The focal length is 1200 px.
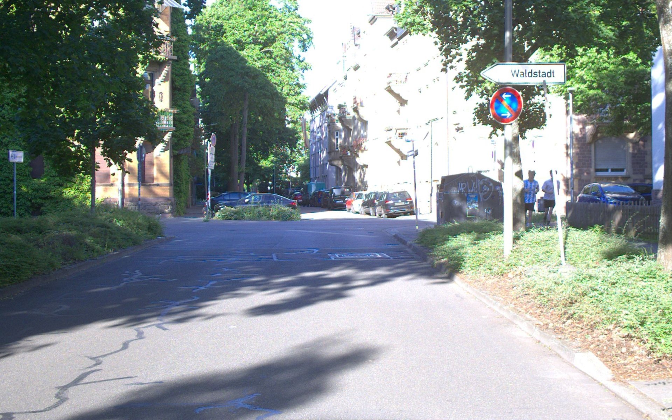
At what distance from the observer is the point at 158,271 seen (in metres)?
23.2

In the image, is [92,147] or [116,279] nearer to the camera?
[116,279]

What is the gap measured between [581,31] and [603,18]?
0.58 meters

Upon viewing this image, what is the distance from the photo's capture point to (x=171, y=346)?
11.8 metres

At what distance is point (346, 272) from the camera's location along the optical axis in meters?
22.4

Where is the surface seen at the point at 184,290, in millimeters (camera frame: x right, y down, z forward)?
(-2283, 1287, 18391)

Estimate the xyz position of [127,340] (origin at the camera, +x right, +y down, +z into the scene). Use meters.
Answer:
(-2.14, 1.39, 12.48)

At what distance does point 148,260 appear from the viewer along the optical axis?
2658cm

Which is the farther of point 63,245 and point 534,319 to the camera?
point 63,245

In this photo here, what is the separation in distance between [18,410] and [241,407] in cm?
162

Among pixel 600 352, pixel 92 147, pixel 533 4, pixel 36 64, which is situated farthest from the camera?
pixel 92 147

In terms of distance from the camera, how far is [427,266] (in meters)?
24.0

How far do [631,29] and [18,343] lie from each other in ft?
57.5

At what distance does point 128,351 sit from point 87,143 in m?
22.5

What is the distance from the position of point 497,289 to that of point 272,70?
62.7m

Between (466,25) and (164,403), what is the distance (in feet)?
48.4

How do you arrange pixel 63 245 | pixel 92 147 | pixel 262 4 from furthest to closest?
1. pixel 262 4
2. pixel 92 147
3. pixel 63 245

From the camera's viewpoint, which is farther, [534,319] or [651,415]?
[534,319]

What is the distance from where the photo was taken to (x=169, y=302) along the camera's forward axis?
16.5 m

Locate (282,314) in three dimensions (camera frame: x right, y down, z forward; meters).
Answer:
(-0.63, 1.34, 14.81)

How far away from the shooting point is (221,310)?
15.3 m

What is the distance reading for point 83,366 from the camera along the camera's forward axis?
10663mm

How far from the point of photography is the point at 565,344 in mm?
11444
